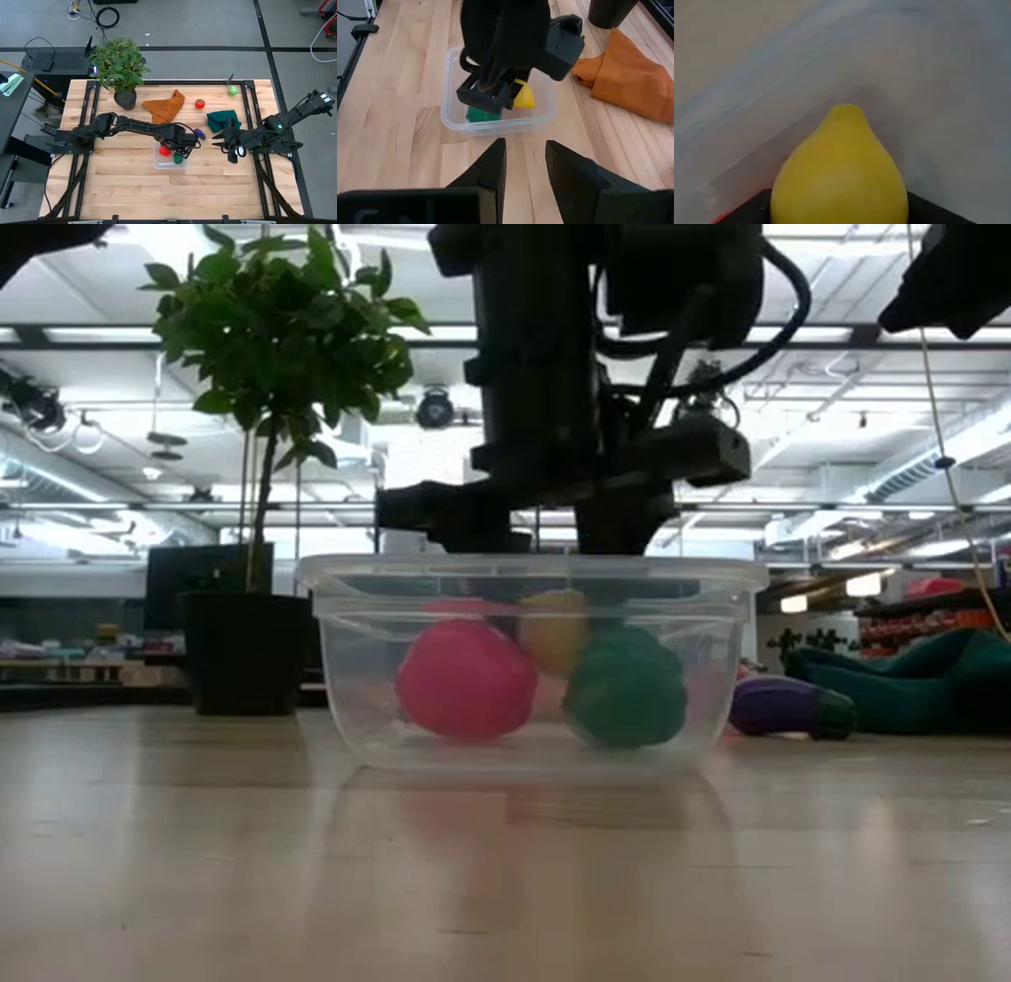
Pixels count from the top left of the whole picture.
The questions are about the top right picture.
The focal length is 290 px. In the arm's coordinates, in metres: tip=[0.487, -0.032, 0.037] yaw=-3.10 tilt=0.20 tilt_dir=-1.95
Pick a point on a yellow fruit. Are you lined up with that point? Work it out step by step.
Yellow fruit: pixel (839, 203)
Going straight down, the gripper lands at: (834, 206)
Error right in the picture: about -0.004 m
Error up in the picture: about 0.011 m
Picture right, in the arm's axes = (cos(yaw), sin(yaw)) = (cos(-3.10), sin(-3.10)) = (-0.999, -0.042)
Picture up, in the arm's axes = (-sin(yaw), cos(yaw)) = (0.042, -0.999)
Move = error right * picture right + error up * picture up = -0.004 * (-0.999, -0.042) + 0.011 * (0.042, -0.999) = (0.004, -0.011) m
Goal = tip + move = (0.487, -0.032) + (0.004, -0.011) = (0.491, -0.043) m
Distance to move = sqrt(0.004^2 + (-0.011)^2) = 0.012 m
Lined up (within 0.02 m)? 0.012 < 0.02, so yes
